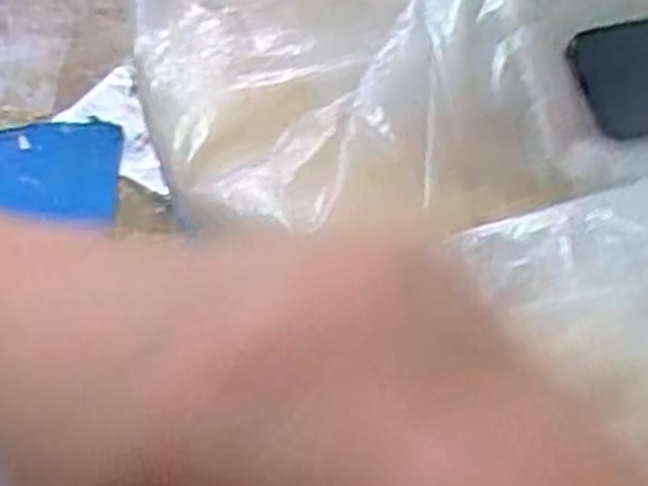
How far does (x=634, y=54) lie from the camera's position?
24.00 inches

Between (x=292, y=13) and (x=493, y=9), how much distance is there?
0.459 feet

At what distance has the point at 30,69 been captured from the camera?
1874 millimetres

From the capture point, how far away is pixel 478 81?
0.600 metres

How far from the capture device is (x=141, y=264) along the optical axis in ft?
0.935

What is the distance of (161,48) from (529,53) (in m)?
0.247

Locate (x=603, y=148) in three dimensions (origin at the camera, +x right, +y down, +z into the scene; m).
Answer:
(0.169, -0.058, 0.595)

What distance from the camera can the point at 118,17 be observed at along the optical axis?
6.802ft

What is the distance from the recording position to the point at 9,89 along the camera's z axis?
1.899 m

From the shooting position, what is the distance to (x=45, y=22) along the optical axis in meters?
1.974

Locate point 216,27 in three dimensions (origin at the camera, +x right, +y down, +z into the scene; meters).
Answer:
(-0.073, -0.148, 0.655)

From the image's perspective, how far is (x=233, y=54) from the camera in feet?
2.103

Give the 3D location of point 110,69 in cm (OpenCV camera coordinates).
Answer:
(-43.1, -35.0, 193.3)

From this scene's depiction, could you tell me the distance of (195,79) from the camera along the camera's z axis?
2.083 feet

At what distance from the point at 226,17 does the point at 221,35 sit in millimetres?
21

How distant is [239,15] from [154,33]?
0.200 ft

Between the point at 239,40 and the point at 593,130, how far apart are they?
0.780 feet
